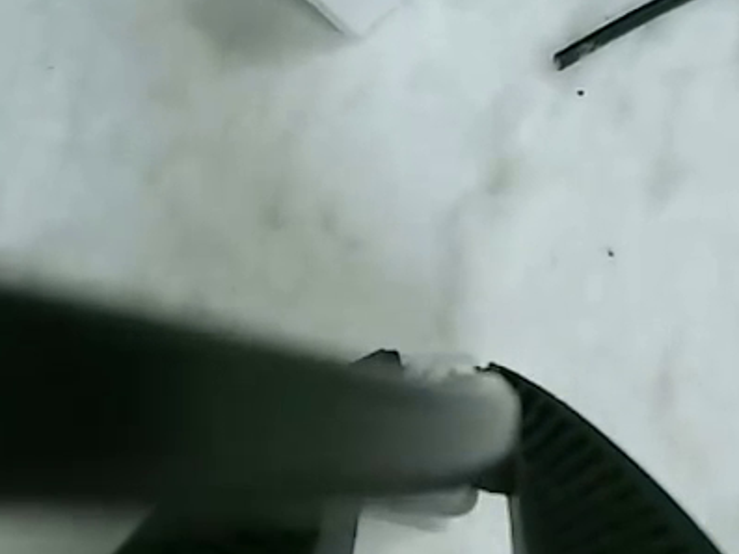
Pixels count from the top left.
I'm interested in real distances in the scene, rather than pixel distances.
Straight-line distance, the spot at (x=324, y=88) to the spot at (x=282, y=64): 1.1 centimetres.
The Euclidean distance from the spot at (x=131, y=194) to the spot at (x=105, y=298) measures 2.3 centimetres.
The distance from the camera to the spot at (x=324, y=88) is 18.6 centimetres.
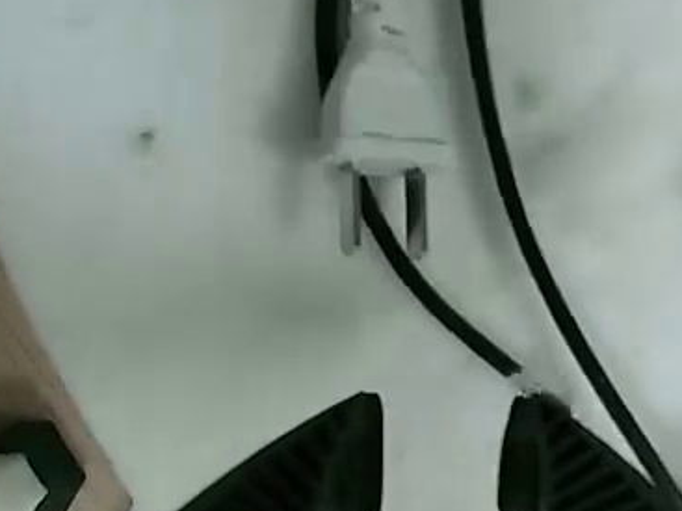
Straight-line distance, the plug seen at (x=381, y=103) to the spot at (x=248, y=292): 4.6 centimetres.
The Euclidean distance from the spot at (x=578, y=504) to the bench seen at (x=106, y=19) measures 12.4 centimetres.
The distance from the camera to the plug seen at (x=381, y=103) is 15.0 centimetres.
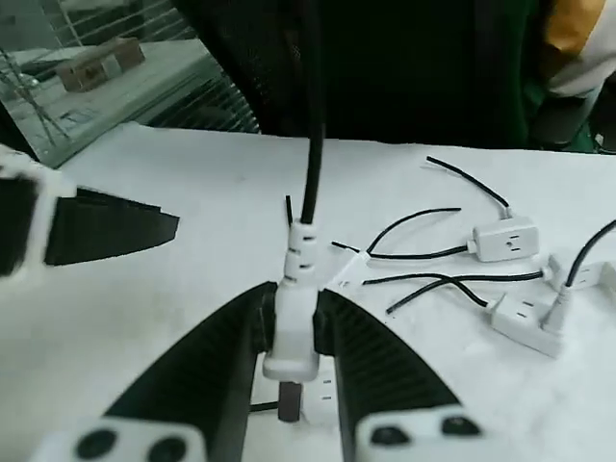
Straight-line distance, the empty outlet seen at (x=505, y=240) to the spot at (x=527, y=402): 13.0 centimetres.
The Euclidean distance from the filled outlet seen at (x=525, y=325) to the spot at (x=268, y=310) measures 24.2 centimetres.
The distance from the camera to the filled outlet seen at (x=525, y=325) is 30.1 centimetres.
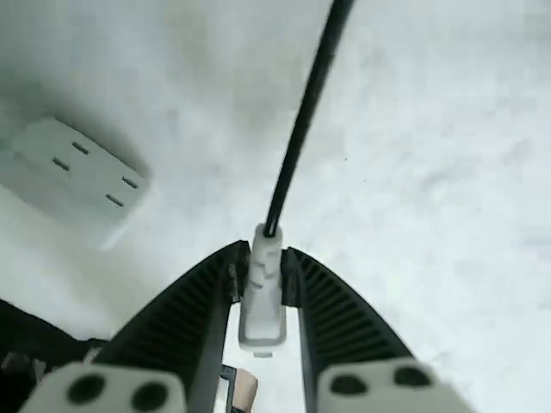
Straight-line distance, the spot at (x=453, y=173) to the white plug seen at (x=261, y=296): 8.6 centimetres.
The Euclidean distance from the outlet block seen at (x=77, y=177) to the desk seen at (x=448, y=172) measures 13.8 centimetres.
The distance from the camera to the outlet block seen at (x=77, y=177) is 14.2 centimetres.
